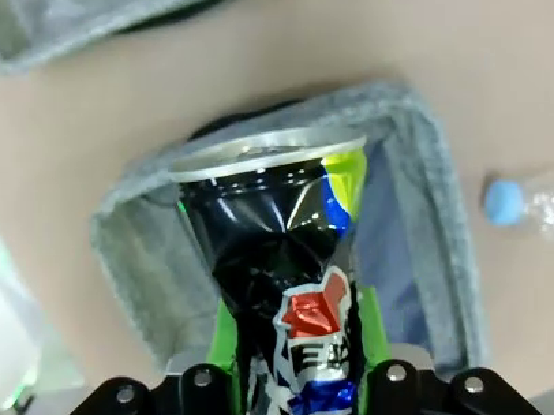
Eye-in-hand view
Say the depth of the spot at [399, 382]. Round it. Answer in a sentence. The camera sees the spot at [399, 382] at a depth of 10 cm.
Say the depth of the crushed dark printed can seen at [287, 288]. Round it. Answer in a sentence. The camera sees the crushed dark printed can seen at [287, 288] at a depth of 11 cm.
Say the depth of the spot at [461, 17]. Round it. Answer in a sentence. The camera sees the spot at [461, 17] at a depth of 31 cm.
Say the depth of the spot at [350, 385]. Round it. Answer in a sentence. The camera sees the spot at [350, 385] at a depth of 12 cm.
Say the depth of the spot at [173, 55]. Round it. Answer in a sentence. The camera sees the spot at [173, 55] at a depth of 32 cm.
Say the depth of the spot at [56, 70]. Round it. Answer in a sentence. The camera sees the spot at [56, 70] at a depth of 33 cm.
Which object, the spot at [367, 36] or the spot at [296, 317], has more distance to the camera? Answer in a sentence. Ranking the spot at [367, 36] and the spot at [296, 317] by depth, the farther comes out as the spot at [367, 36].
